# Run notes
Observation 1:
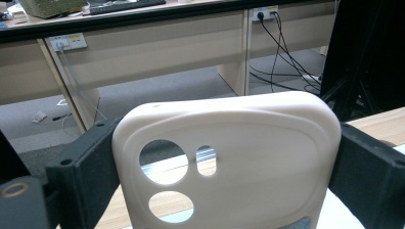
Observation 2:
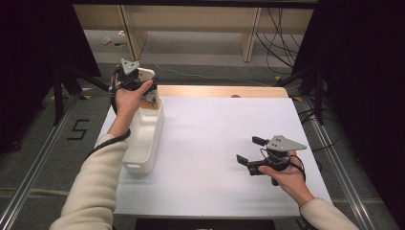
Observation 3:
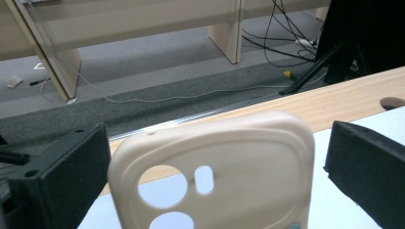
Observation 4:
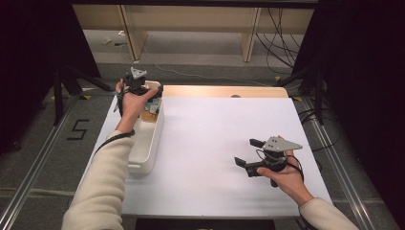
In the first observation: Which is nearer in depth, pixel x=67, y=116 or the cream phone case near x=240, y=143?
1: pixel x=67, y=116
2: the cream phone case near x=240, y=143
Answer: 2
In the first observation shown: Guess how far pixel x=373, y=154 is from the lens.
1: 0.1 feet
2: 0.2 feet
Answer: 2
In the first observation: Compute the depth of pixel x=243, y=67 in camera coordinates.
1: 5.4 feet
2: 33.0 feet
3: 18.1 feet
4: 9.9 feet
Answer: 1
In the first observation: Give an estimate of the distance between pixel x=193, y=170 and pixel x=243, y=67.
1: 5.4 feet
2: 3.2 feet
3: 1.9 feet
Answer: 1
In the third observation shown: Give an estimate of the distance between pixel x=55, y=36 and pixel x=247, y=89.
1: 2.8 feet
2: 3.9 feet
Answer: 2
